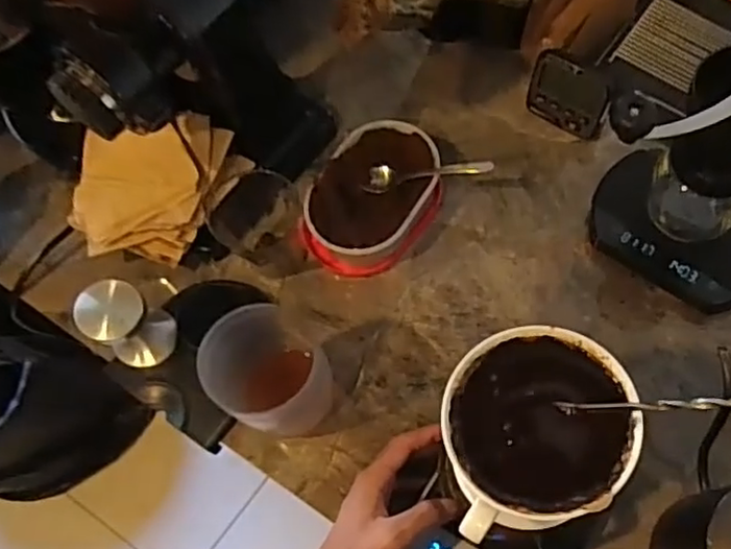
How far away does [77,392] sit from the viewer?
1.463 metres

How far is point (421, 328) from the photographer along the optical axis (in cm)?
62.7

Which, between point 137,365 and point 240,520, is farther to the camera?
point 240,520

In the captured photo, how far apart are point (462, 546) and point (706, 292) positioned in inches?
12.48

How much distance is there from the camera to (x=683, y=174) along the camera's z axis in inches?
21.19

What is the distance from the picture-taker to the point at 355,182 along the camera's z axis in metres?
0.668

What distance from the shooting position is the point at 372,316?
639 millimetres

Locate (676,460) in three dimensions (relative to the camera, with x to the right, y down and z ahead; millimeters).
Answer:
(272, 162, 536)

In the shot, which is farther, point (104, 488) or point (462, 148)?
point (104, 488)

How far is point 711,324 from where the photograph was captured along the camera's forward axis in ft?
1.947

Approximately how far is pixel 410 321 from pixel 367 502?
19.4cm

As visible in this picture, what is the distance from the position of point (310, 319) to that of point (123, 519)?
1157mm

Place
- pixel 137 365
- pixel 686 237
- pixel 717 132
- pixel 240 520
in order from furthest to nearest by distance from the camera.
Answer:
pixel 240 520
pixel 137 365
pixel 686 237
pixel 717 132

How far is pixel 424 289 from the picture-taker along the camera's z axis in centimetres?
64.3

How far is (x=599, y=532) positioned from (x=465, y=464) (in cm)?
23.2

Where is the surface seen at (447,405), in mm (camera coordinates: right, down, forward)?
(49, 77, 380)

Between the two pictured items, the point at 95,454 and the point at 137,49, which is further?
the point at 95,454

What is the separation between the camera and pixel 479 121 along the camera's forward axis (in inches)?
28.11

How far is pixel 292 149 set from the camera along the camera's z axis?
2.352 ft

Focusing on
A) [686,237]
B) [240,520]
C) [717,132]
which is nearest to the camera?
[717,132]

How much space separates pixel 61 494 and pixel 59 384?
0.352m

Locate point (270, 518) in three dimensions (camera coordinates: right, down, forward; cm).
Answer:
(-20.5, 54.3, 148.1)

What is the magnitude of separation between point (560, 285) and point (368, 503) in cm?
28.2
